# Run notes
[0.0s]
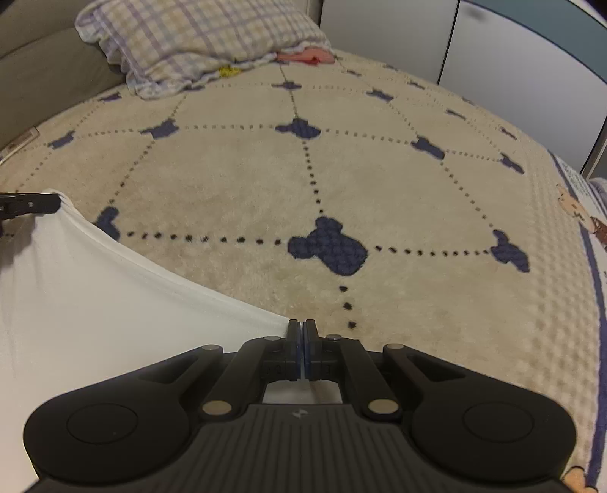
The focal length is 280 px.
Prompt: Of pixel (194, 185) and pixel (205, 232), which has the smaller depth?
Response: pixel (205, 232)

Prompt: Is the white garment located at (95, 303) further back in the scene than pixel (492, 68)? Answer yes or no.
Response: no

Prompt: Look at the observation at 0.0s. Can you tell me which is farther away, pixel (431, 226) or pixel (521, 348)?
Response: pixel (431, 226)

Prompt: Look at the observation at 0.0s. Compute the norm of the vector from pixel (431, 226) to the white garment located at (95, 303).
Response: ~30.0 cm

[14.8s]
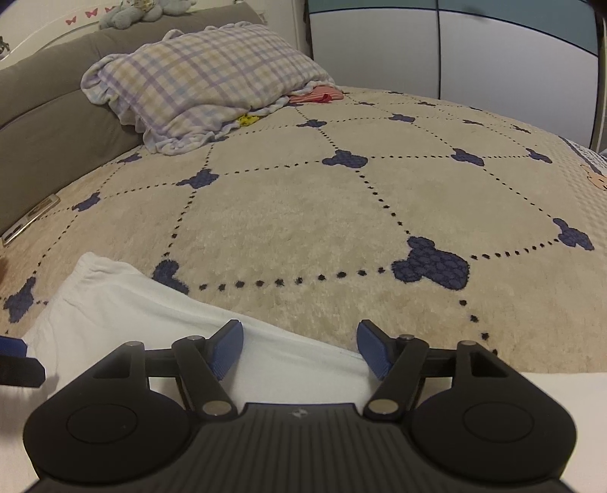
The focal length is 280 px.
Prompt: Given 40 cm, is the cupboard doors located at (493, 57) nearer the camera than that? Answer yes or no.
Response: no

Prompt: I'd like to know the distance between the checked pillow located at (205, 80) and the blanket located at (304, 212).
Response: ~51.0 cm

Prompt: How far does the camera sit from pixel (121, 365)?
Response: ~7.2 cm

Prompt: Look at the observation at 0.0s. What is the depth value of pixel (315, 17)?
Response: ~120.8 cm

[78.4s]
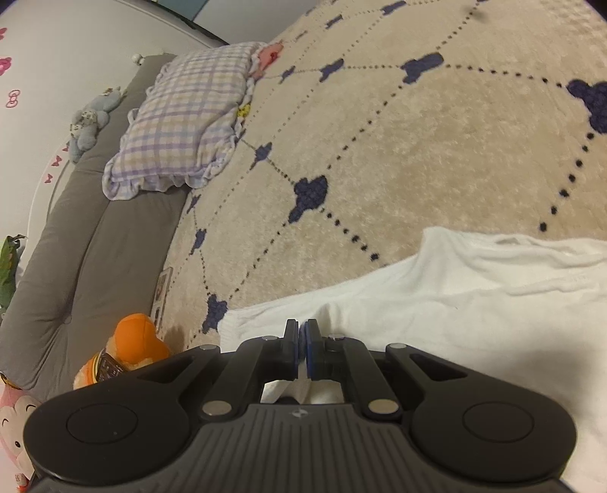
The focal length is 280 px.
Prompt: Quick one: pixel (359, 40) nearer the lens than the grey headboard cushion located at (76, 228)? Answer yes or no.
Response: yes

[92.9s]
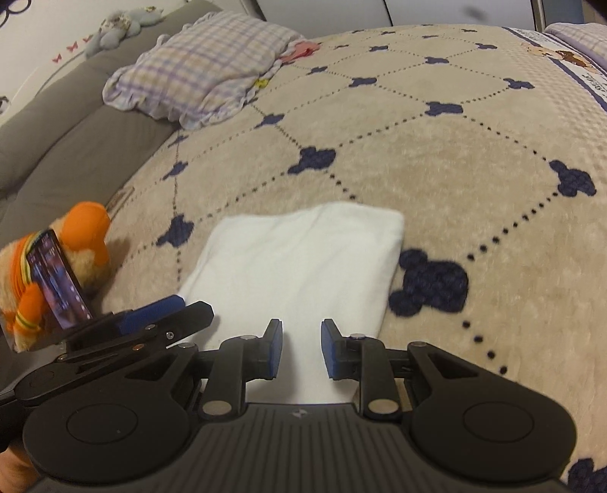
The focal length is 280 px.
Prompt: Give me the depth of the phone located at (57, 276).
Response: ~26.6 cm

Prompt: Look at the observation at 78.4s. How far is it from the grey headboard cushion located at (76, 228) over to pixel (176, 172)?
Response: ~33.5 cm

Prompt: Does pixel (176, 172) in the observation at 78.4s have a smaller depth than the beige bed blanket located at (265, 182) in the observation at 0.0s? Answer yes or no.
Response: no

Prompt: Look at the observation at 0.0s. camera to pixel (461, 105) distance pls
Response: ~63.1 cm

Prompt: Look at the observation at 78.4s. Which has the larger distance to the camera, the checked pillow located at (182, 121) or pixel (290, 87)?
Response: the checked pillow located at (182, 121)

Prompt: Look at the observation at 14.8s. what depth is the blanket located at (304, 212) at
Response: ~25.9 cm

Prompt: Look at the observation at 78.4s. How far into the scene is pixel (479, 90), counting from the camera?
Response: ~17.7 cm

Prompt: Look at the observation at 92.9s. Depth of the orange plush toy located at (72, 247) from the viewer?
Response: ~28.3 cm

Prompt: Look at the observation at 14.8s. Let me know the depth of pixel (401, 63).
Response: ~112.6 cm

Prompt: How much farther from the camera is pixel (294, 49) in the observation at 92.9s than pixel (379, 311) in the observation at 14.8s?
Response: 64.1 cm

